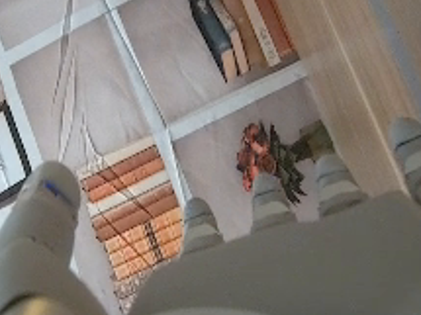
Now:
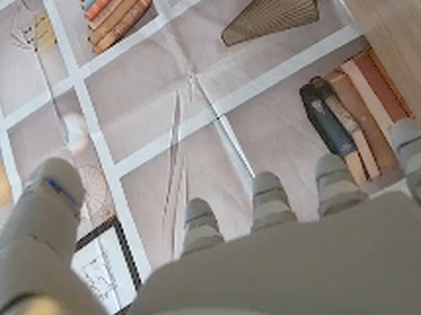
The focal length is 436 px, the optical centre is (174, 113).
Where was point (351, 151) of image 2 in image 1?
[227, 49]
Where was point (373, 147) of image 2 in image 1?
[245, 46]
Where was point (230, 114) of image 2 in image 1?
[121, 8]
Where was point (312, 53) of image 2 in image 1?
out of view
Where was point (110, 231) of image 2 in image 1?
out of view
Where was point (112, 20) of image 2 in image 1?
out of view
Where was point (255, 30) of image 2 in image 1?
out of view
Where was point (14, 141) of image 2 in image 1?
out of view
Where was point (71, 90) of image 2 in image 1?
out of view
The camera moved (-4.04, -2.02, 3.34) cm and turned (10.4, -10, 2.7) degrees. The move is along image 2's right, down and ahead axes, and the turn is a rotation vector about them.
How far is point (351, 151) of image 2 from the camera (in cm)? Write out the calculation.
Match in image 1: (227, 49)
Lens distortion: small, but non-square pixels can throw off triangulation
Estimated depth ≈ 47.7 cm
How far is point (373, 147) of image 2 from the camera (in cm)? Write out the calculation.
Match in image 1: (245, 46)
Lens distortion: small, but non-square pixels can throw off triangulation
Estimated depth ≈ 47.1 cm
